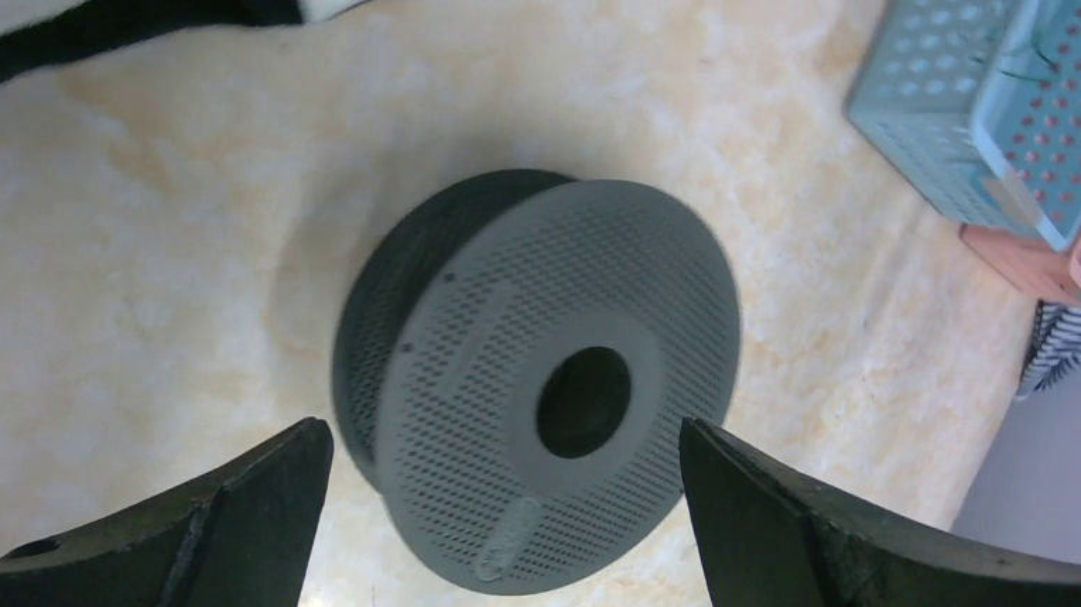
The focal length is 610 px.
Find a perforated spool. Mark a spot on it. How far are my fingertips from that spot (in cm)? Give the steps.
Where the fingertips would meet: pixel (503, 418), depth: about 14.9 cm
Perforated spool: pixel (591, 271), depth: about 25.6 cm
Forward = object depth - fingertip depth = 25.6 - 14.9 = 10.7 cm
Right of the fingertips: about 3.7 cm
Down from the fingertips: about -4.7 cm
Straight-line distance = sqrt(forward^2 + right^2 + down^2) = sqrt(10.7^2 + 3.7^2 + (-4.7)^2) = 12.3 cm
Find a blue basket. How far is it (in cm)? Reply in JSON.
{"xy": [970, 105], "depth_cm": 33.3}
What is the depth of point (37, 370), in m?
0.226
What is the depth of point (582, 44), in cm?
29.5
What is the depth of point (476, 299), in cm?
23.2
